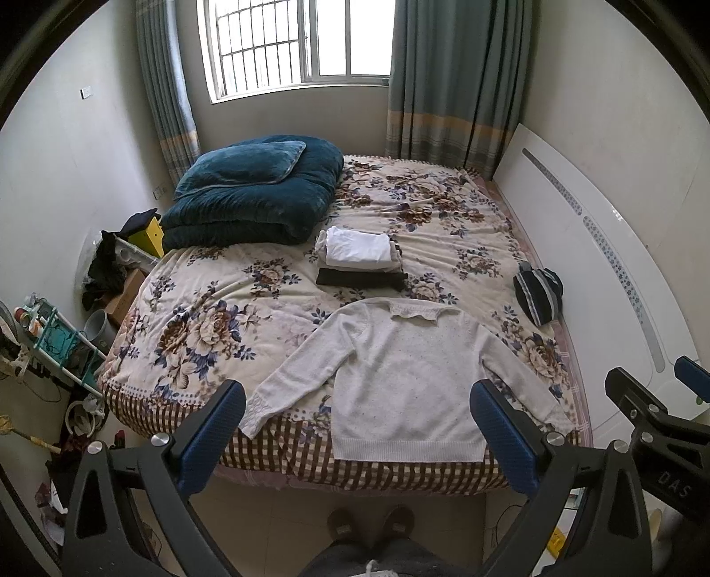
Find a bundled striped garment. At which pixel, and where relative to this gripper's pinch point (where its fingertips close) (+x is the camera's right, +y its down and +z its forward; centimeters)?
(537,291), offset (70.0, -8.4, 76.5)

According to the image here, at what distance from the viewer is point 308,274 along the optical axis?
1.034 meters

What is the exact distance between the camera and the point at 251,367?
2.435 feet

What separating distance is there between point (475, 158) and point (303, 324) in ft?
6.050

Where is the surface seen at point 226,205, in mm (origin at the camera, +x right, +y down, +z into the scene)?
(-618, -466, 1133)

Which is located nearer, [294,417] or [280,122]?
[294,417]

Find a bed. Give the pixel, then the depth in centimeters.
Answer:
(186, 310), 89.3 centimeters

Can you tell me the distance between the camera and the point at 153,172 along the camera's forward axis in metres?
1.785

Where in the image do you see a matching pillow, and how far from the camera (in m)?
(242, 164), 1.236 m

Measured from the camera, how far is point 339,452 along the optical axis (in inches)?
23.73

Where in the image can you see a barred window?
(297, 42)

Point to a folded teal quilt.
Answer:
[252,208]

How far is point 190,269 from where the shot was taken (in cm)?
109.9

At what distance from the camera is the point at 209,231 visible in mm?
1208

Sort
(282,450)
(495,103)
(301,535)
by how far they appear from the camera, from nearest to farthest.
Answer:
(282,450)
(301,535)
(495,103)

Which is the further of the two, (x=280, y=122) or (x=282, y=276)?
(x=280, y=122)

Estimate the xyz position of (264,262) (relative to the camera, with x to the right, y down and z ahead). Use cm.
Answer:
(-38.4, -17.5, 108.6)

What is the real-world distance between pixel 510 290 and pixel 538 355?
1.030 feet

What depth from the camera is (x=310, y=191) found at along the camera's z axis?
1.202 m

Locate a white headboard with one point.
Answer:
[598, 266]

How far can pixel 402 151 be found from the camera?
1.863m

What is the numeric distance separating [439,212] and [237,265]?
1.046 m

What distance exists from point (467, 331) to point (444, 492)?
1.656ft
